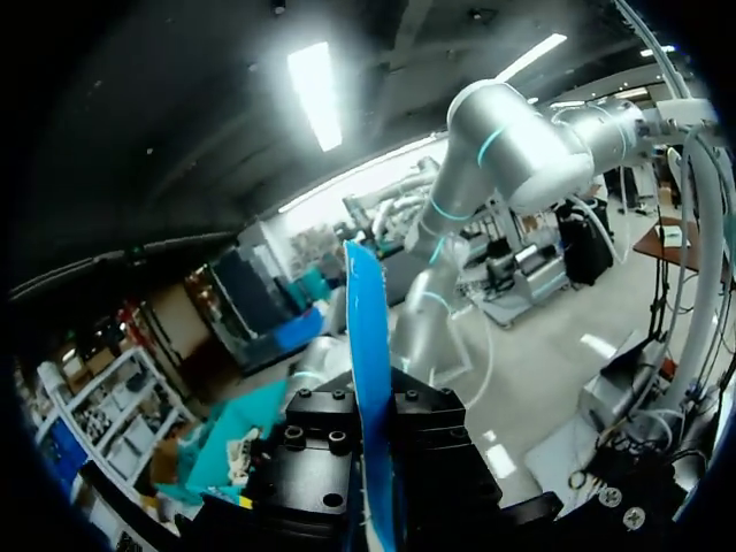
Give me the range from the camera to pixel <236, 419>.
2 ft
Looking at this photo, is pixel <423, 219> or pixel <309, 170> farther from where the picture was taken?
pixel <309, 170>
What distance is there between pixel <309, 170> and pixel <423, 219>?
20 ft
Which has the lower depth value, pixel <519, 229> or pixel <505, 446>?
pixel <505, 446>
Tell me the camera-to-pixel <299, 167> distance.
18 ft
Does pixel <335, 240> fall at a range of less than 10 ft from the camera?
no
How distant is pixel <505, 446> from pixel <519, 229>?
6 ft
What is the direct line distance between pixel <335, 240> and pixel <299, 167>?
7 ft
